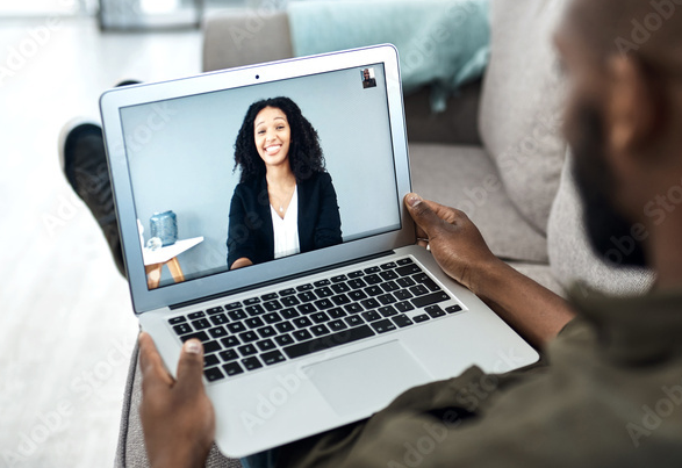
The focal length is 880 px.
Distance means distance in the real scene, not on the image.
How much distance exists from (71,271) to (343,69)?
149 cm

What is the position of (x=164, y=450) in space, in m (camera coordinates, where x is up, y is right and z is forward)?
(-0.20, -0.16, 0.82)

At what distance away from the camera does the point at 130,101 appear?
3.35 ft

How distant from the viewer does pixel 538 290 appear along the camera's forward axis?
3.46ft

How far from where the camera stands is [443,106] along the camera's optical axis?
2044 millimetres

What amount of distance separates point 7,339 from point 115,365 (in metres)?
0.28

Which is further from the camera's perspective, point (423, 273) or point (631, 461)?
point (423, 273)

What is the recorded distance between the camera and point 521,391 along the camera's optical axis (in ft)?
1.93

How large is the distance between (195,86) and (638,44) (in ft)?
2.05

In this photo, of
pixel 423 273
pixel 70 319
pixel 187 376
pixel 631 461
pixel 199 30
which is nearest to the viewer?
pixel 631 461

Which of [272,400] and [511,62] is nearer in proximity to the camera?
[272,400]

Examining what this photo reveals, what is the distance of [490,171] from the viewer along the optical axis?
1.86m

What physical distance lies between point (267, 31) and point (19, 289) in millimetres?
919

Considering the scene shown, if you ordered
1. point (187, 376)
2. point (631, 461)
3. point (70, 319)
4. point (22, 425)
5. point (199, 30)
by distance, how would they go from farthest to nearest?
point (199, 30)
point (70, 319)
point (22, 425)
point (187, 376)
point (631, 461)

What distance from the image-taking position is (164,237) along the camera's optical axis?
1.05 metres

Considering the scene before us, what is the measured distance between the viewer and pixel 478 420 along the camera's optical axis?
1.93 ft

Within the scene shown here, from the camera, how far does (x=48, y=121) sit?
138 inches

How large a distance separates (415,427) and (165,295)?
478mm

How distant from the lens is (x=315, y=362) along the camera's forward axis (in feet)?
3.13

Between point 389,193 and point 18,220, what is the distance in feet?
6.01

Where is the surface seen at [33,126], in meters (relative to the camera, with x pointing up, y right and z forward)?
(0.42, -1.20, 3.47)

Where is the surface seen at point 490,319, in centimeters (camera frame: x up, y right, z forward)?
(-10, 18, 103)

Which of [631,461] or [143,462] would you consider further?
[143,462]
